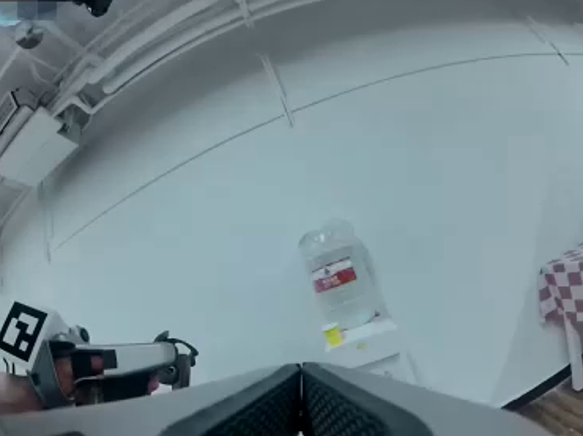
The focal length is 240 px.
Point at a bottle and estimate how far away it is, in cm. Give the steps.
Position in the image: (331, 251)
Endpoints: (313, 283), (365, 266)
Apparent size = sqrt((365 - 313)**2 + (283 - 266)**2) = 55 px
Physical size ~ 23.4 cm
Depth = focal length * physical size / apparent size = 240 * 23.4 / 55 = 102.1 cm
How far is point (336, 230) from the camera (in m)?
1.01
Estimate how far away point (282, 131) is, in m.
1.39
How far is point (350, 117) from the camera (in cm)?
132.6
